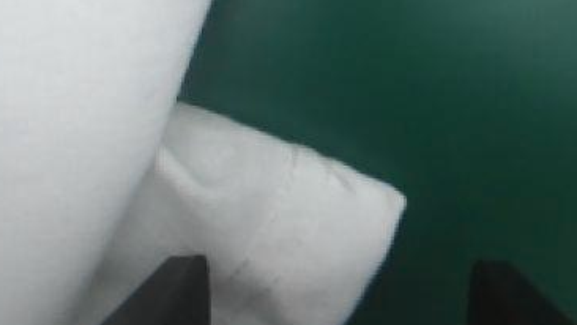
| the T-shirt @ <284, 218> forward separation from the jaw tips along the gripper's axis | 1 cm. |
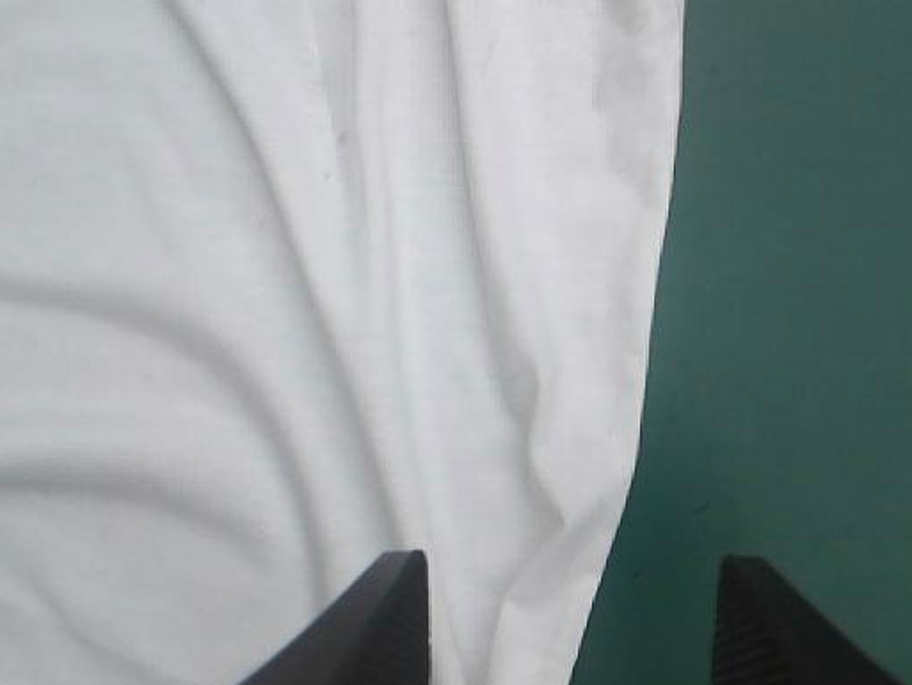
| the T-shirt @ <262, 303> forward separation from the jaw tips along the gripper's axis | 20 cm. |
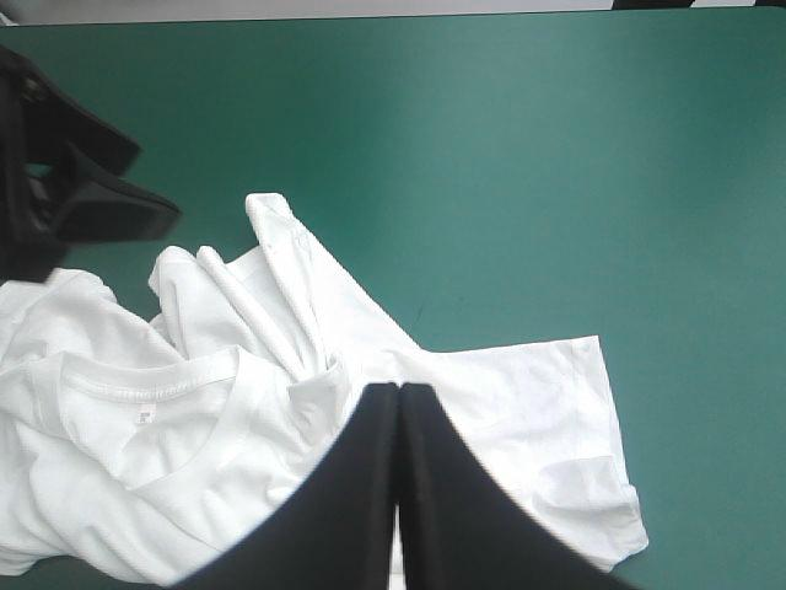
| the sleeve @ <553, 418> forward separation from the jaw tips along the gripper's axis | 28 cm. |
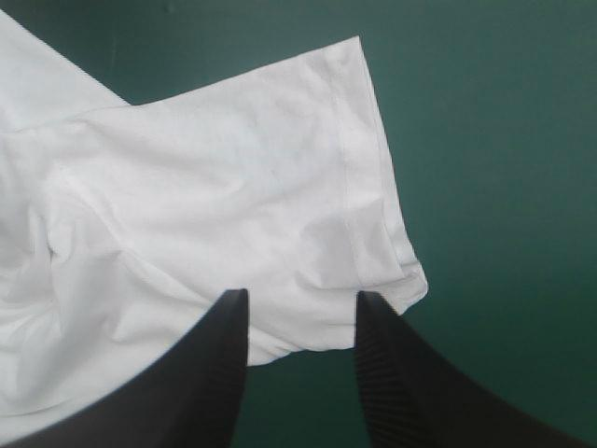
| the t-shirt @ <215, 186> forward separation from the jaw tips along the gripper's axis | 15 cm. |
